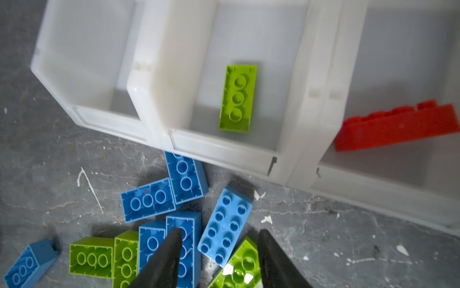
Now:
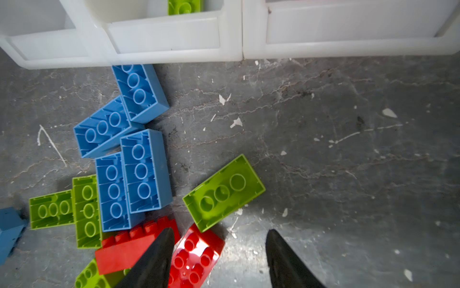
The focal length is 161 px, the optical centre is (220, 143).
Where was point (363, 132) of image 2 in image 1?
[377, 260]
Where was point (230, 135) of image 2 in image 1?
[260, 229]
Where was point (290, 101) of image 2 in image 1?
[317, 214]
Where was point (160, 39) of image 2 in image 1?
[217, 154]
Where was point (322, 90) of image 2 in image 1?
[346, 213]
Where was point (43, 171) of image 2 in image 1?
[80, 211]
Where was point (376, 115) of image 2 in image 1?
[391, 248]
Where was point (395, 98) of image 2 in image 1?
[409, 239]
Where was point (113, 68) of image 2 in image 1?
[165, 152]
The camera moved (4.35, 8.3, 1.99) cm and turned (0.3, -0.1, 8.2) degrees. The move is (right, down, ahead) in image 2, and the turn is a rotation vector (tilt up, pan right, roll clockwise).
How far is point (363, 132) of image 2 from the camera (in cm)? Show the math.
In image 1: (377, 260)
Lens distortion: small, but non-square pixels can throw off triangulation
Estimated depth ≈ 12.0 cm
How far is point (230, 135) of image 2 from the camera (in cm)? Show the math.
In image 1: (260, 229)
Lens distortion: small, but non-square pixels can throw off triangulation
Estimated depth ≈ 14.5 cm
